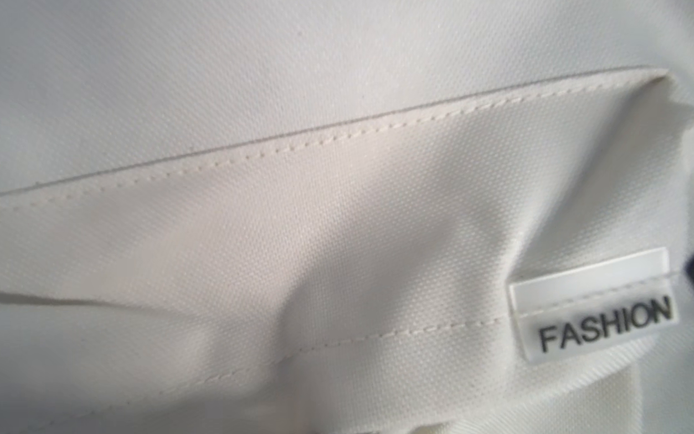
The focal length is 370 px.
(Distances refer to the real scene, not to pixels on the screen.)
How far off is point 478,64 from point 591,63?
0.103ft

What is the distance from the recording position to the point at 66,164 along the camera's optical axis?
0.075 meters

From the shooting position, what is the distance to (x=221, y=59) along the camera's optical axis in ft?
0.256

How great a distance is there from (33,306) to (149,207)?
0.037 meters

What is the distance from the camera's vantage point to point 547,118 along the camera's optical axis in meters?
0.094

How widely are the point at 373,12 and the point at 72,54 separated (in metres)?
0.065

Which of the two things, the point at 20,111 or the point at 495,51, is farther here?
the point at 495,51

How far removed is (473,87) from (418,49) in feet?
0.052

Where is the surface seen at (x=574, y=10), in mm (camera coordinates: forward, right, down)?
(100, 55, -48)

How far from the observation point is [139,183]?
0.262 ft

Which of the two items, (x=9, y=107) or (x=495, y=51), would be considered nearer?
(x=9, y=107)

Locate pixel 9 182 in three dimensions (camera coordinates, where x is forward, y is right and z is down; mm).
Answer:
(72, -72, -7)

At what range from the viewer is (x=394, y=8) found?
0.279 ft

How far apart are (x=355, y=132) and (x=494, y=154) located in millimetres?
33

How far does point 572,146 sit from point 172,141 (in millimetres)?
94

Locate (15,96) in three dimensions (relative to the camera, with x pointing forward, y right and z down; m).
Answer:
(0.071, -0.070, -0.024)

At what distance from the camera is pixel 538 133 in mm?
93

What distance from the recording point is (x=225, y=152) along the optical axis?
0.081 metres

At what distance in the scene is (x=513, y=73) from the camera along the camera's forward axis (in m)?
0.094

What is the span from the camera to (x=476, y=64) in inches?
3.61
